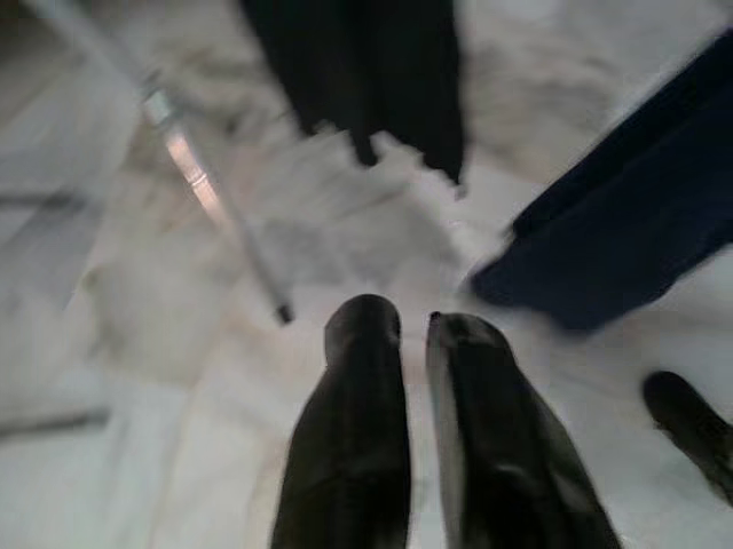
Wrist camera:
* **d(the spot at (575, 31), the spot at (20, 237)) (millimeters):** 1194
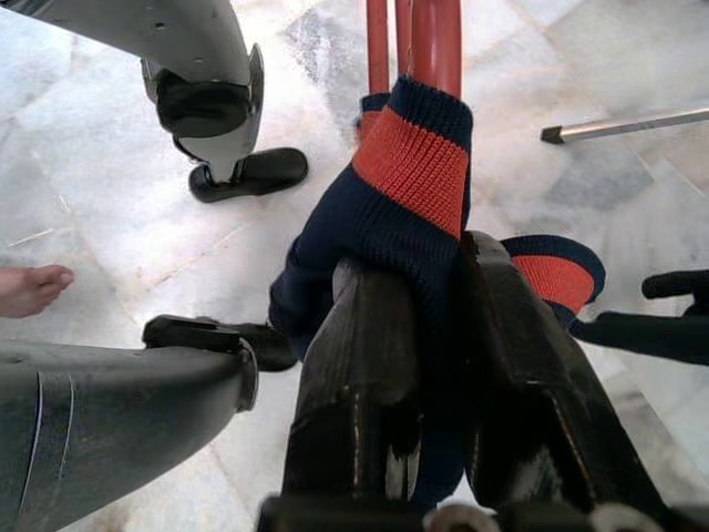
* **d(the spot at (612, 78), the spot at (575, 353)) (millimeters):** 918
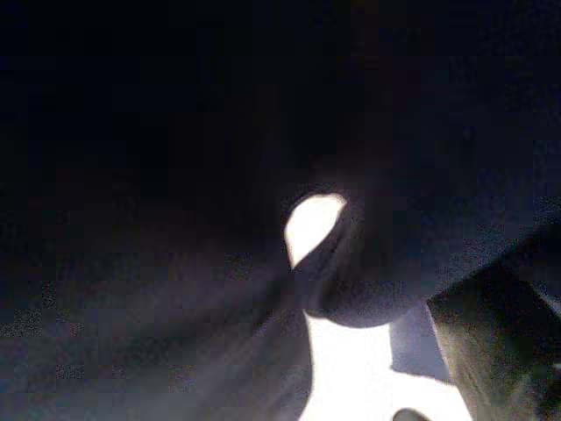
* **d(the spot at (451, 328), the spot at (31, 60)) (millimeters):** 82
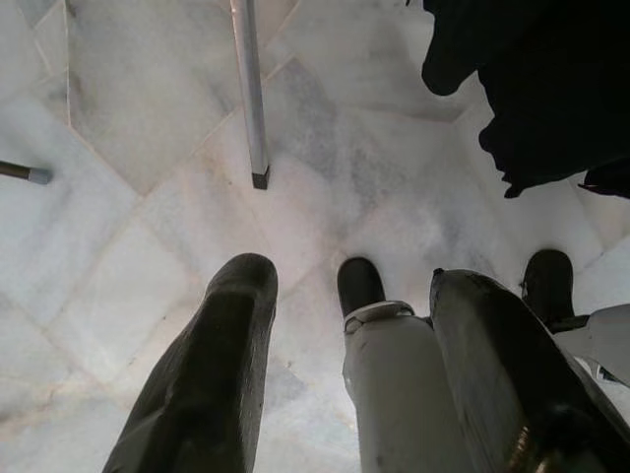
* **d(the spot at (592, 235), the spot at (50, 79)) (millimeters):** 909
